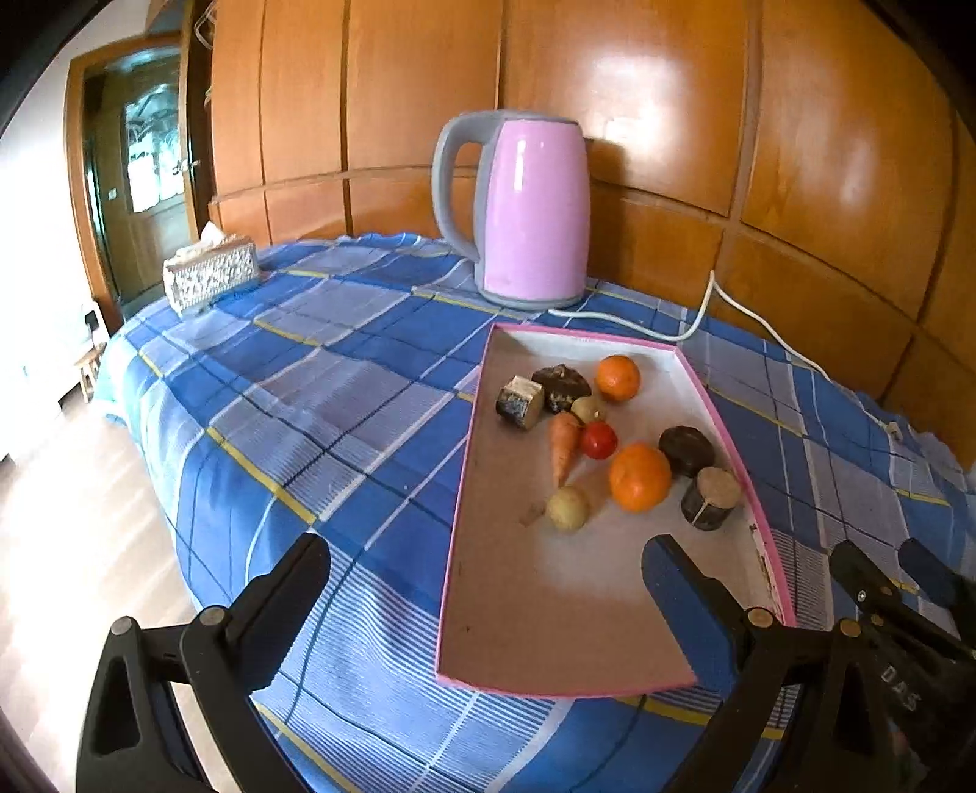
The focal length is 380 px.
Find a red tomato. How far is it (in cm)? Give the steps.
Position in the image: (598, 440)
Opposite edges: (599, 420), (599, 460)
Span in the image = 460 - 420 = 40 px
Real span ≈ 2.7 cm
Distance from the camera = focal length · real span / span in the image = 380 · 2.7 / 40 = 25.6 cm
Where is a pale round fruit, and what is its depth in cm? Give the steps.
Position in the image: (568, 508)
Opposite edges: (554, 525), (583, 493)
Span in the image = √((583 - 554)² + (525 - 493)²) = 43 px
Real span ≈ 2.4 cm
Distance from the camera = focal length · real span / span in the image = 380 · 2.4 / 43 = 21.2 cm
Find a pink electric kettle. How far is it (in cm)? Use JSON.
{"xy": [528, 211], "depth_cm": 36.0}
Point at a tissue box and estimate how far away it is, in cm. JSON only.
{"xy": [211, 272], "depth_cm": 45.3}
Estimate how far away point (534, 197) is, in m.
0.35
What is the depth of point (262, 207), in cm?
82.9
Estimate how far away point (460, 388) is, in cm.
31.2
